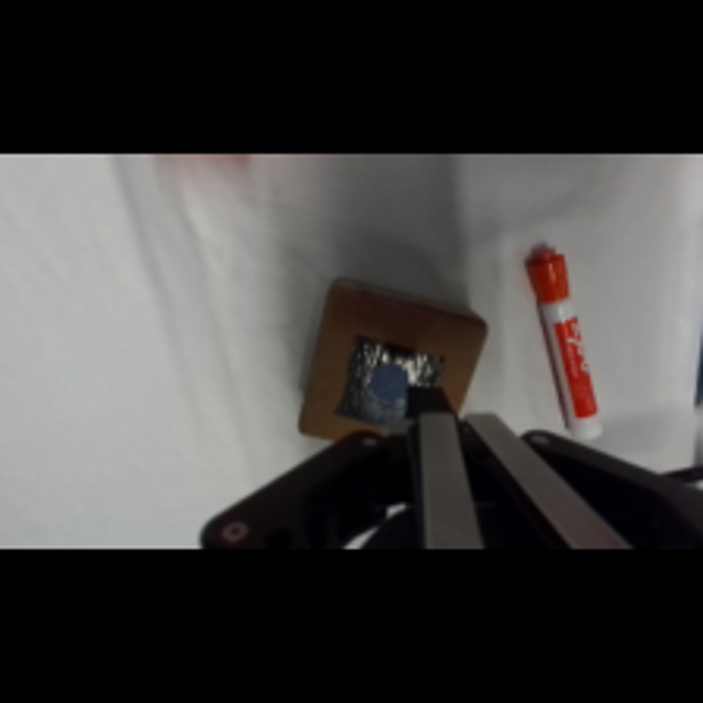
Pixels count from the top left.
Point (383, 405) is 37 millimeters above the table.
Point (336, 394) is 37 millimeters above the table.
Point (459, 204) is 0 millimeters above the table.
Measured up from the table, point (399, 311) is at 37 millimeters.
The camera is 234 millimeters above the table.
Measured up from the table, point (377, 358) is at 37 millimeters.
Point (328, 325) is 37 millimeters above the table.
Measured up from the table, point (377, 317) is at 37 millimeters.
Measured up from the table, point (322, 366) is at 37 millimeters.
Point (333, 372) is 37 millimeters above the table.
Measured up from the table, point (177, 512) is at 0 millimeters.
